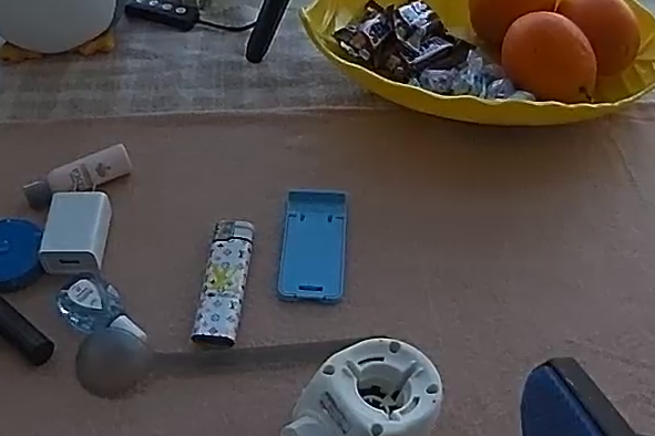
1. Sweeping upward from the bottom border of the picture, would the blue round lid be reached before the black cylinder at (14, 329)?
no
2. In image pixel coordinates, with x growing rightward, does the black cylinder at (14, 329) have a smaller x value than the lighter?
yes
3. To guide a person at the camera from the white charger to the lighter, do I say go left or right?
right
